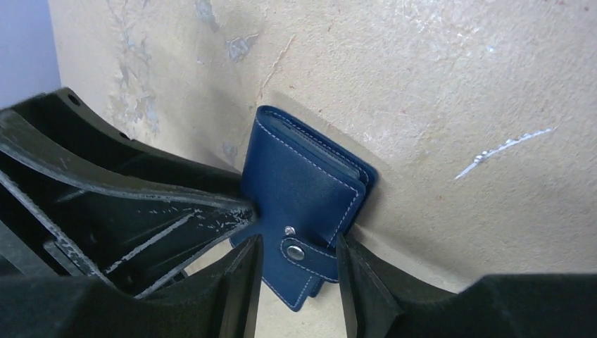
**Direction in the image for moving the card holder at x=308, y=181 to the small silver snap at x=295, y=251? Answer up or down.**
down

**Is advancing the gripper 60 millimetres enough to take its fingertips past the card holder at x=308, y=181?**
yes

